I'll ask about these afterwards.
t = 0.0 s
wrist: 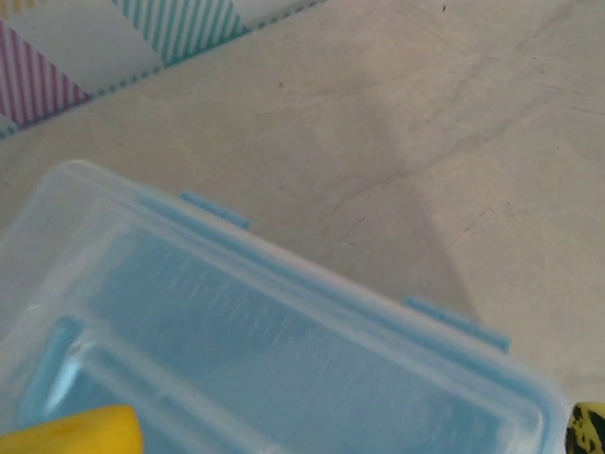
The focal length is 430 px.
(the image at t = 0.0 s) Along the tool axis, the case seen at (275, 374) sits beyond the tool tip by 14.8 cm.
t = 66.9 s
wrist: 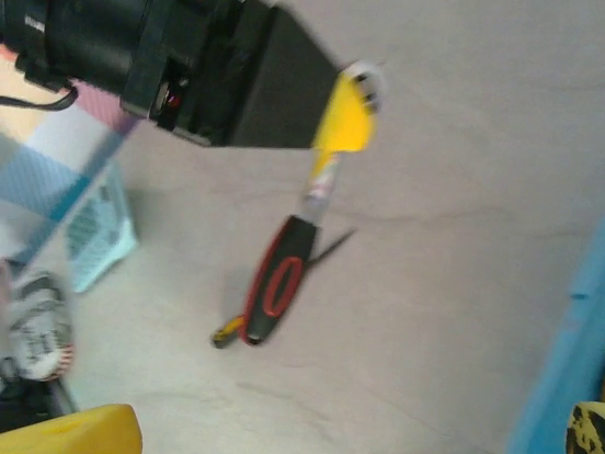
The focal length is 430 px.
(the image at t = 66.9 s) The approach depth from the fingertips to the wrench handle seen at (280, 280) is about 11.3 cm.
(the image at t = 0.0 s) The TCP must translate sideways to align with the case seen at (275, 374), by 4.7 cm to the left.
